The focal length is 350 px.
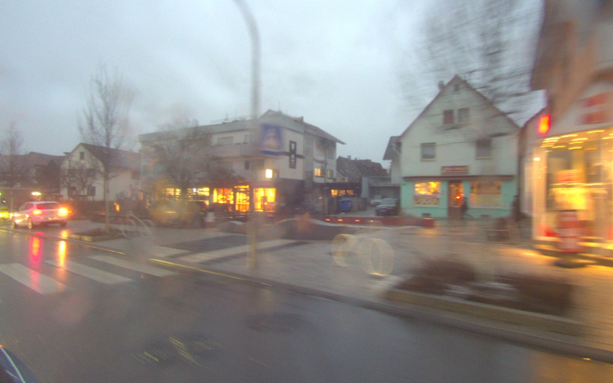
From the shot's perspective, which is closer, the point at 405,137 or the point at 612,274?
the point at 612,274

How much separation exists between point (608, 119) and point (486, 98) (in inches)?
162

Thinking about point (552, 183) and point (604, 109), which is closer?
point (604, 109)

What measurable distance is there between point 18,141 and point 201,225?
52.1ft

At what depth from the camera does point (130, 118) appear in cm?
1458

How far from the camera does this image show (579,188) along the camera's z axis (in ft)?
29.5

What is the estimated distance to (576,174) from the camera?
9.06m

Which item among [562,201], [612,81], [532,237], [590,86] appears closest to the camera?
[612,81]

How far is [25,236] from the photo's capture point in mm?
16112

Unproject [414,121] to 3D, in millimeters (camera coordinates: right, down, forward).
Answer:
(8796, -5570, 29000)

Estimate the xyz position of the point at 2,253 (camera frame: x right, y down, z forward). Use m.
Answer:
(-9.14, 1.81, 10.24)

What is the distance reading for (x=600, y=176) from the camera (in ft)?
29.5

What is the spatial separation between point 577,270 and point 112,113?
616 inches

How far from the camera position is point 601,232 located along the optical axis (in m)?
9.03

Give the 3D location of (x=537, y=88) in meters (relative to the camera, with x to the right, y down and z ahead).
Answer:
(3.25, -1.40, 5.09)

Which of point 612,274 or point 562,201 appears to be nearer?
point 612,274

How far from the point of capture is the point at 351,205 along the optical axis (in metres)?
37.2

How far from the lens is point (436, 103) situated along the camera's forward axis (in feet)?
19.6

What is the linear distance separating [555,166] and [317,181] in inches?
1448

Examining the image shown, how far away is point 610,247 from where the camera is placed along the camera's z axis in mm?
7576

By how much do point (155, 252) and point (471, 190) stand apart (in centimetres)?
2422

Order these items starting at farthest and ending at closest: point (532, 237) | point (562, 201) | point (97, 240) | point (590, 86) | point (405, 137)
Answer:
point (405, 137) > point (532, 237) > point (97, 240) > point (562, 201) > point (590, 86)

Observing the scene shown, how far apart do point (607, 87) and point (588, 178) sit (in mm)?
2487
